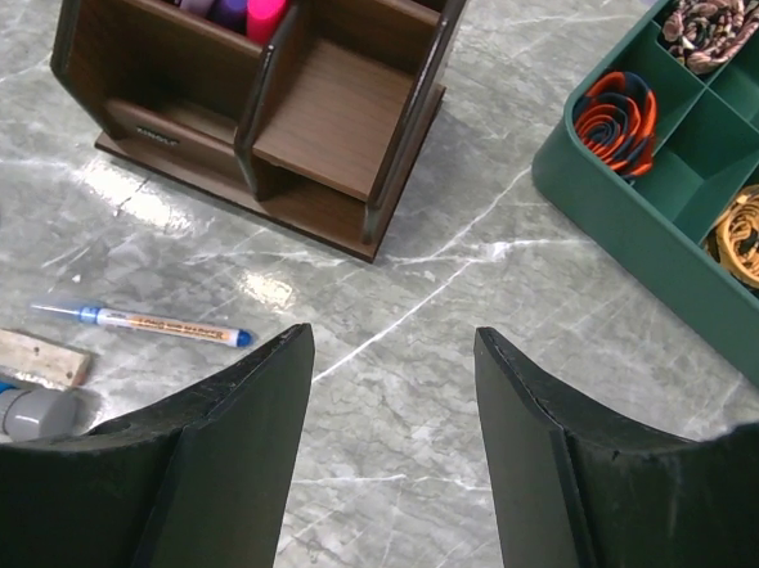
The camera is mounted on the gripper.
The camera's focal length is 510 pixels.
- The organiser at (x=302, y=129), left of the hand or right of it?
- My answer: left.
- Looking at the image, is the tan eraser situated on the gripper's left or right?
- For the tan eraser, it's left.
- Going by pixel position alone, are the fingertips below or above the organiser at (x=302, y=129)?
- The fingertips appear below the organiser at (x=302, y=129) in the 2D image.
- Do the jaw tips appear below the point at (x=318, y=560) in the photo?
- No.
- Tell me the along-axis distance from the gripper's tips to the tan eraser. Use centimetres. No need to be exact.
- About 7 cm, forward only.
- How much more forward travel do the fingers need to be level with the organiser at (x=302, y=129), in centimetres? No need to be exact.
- Around 15 cm to go.
